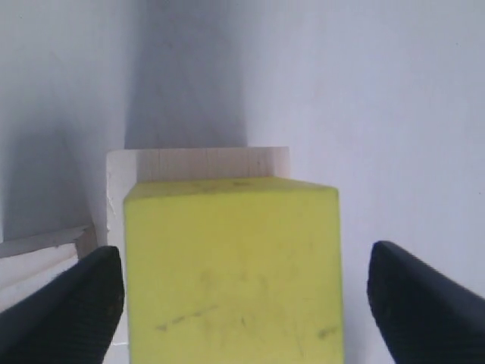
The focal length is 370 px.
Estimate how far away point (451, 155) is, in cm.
27.5
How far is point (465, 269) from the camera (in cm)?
28.3
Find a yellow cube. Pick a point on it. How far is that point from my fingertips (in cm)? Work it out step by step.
Where the fingertips would meet: at (246, 272), depth ≈ 12.0 cm
Yellow cube: at (233, 259), depth ≈ 10.0 cm
Ahead = object depth - fingertip depth = 10.0 - 12.0 = -2.0 cm
Right of the fingertips ≈ -0.4 cm
Down from the fingertips ≈ -0.9 cm
Total distance = √(ahead² + right² + down²) = √((-2.0)² + (-0.4)² + (-0.9)²) = 2.2 cm
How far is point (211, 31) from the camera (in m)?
0.237
